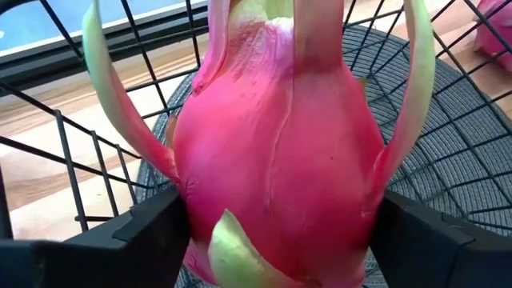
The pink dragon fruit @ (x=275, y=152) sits 4 cm from the gripper's fingertips.
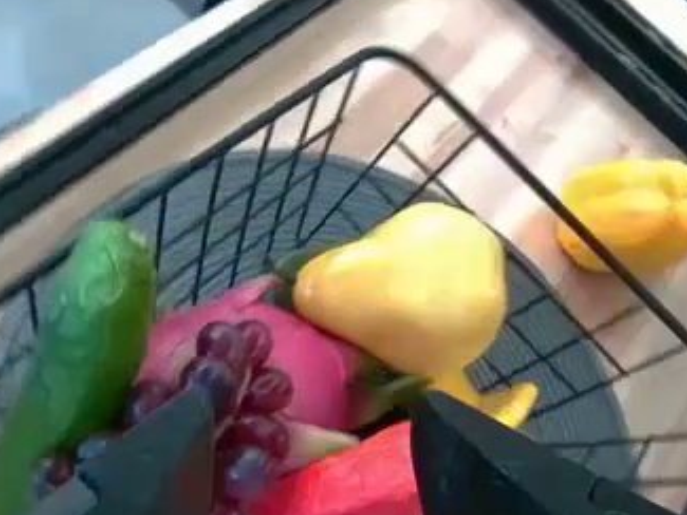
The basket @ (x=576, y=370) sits 37 cm from the gripper's fingertips.
